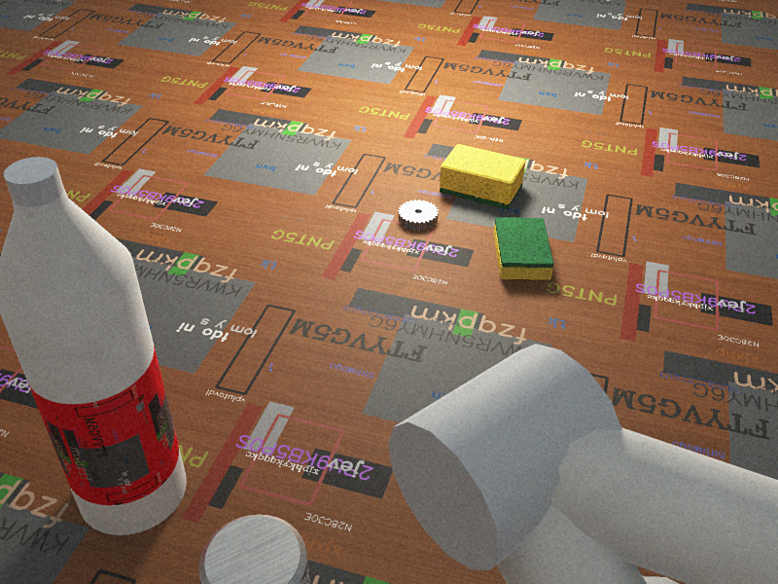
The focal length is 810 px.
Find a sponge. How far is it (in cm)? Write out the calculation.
Location: (522, 248)
Opposite edges: (496, 248), (549, 248)
Apparent size = 549 - 496 = 53 px
Real size ~ 5.9 cm
Distance = focal length * real size / apparent size = 810 * 5.9 / 53 = 90.2 cm
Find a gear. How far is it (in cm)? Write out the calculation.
Location: (417, 215)
Opposite edges: (399, 215), (437, 215)
Apparent size = 437 - 399 = 38 px
Real size ~ 4.5 cm
Distance = focal length * real size / apparent size = 810 * 4.5 / 38 = 95.9 cm
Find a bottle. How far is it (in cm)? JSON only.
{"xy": [88, 354], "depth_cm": 52.4}
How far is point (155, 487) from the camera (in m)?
0.63
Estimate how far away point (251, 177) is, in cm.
105.1
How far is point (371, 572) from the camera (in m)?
0.62
